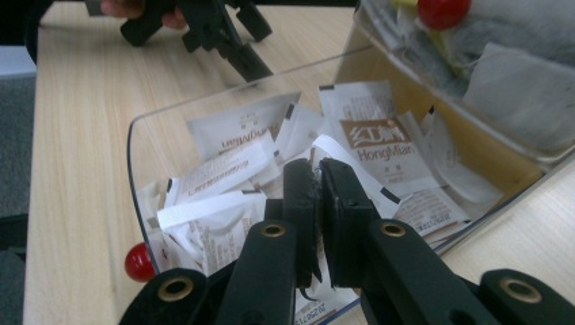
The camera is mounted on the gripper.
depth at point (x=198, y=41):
9in
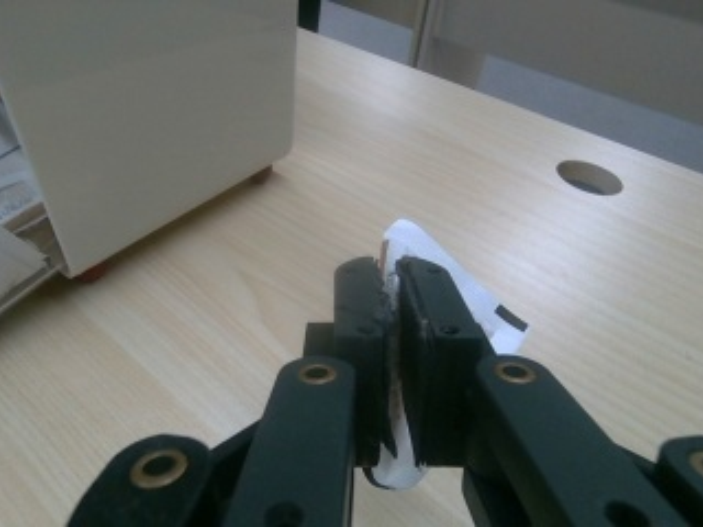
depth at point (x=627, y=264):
11in
